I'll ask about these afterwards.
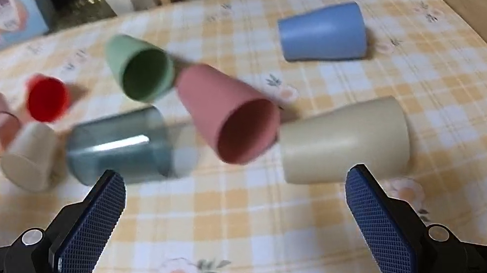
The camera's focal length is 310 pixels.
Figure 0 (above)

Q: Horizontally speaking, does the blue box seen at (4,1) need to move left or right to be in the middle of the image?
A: right
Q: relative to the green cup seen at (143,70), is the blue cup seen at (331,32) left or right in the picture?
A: right
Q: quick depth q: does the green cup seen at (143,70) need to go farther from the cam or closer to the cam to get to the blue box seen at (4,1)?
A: farther
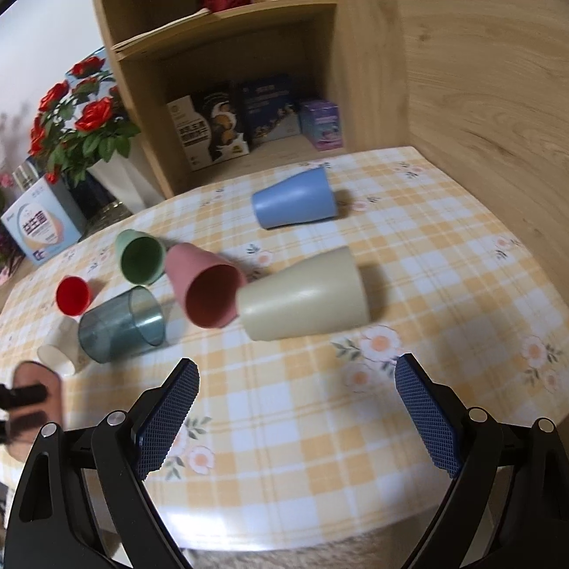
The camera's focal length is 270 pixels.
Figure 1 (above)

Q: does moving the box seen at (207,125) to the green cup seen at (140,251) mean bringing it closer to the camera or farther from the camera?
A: closer
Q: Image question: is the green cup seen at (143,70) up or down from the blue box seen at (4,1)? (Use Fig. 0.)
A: down
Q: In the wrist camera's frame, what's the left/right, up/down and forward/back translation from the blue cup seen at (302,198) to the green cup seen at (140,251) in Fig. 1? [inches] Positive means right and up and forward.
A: (-9.6, -2.2, 1.2)
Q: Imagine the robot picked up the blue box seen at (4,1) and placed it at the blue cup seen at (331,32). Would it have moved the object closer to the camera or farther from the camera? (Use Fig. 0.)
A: closer
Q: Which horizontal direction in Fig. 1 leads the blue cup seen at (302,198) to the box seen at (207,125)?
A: left
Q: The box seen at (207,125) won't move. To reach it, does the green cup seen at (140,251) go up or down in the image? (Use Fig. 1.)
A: up
